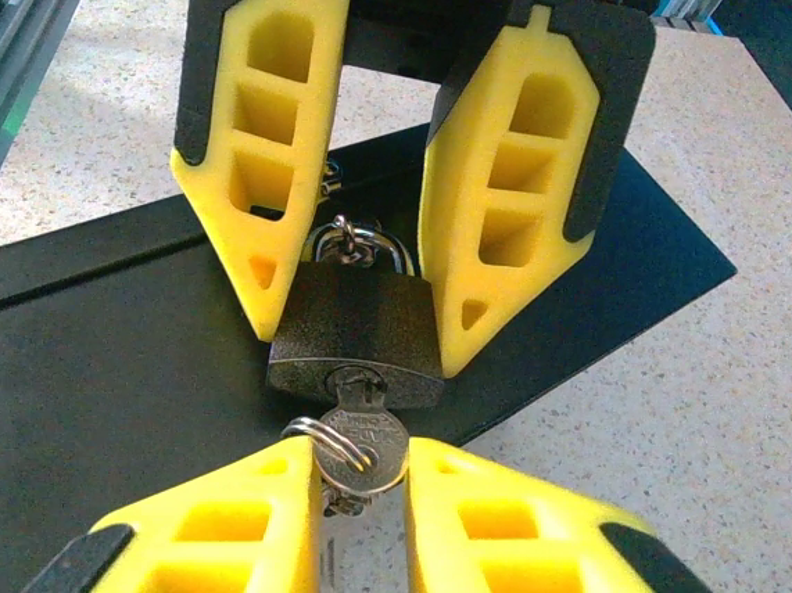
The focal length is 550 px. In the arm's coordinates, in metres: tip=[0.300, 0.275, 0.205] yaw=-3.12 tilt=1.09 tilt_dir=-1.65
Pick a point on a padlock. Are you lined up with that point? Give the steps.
Padlock: at (355, 330)
Spot straight below the gripper: (362, 467)
Error right in the picture ≈ -0.003 m
Error up in the picture ≈ 0.022 m
Picture right, in the arm's axes = (cos(yaw), sin(yaw)) = (cos(-3.12), sin(-3.12)) = (-1.000, -0.022)
Picture up, in the arm's axes = (-sin(yaw), cos(yaw)) = (0.022, -1.000)
Move = error right × picture right + error up × picture up = -0.003 × (-1.000, -0.022) + 0.022 × (0.022, -1.000) = (0.003, -0.022) m
New position = tip + move = (0.300, 0.275) + (0.003, -0.022) = (0.303, 0.253) m
Distance to move = √(0.003² + (-0.022)²) = 0.022 m
Lined up (within 0.02 m)? 0.022 ≥ 0.02, so no
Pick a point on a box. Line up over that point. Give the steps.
Box: at (75, 385)
Spot straight below the gripper: (362, 467)
Error right in the picture ≈ -0.058 m
Error up in the picture ≈ 0.019 m
Picture right, in the arm's axes = (cos(yaw), sin(yaw)) = (cos(-3.12), sin(-3.12)) = (-1.000, -0.022)
Picture up, in the arm's axes = (-sin(yaw), cos(yaw)) = (0.022, -1.000)
Move = error right × picture right + error up × picture up = -0.058 × (-1.000, -0.022) + 0.019 × (0.022, -1.000) = (0.058, -0.018) m
New position = tip + move = (0.300, 0.275) + (0.058, -0.018) = (0.358, 0.257) m
Distance to move = √(0.058² + (-0.018)²) = 0.061 m
Already lined up (within 0.02 m)? 0.061 ≥ 0.02, so no
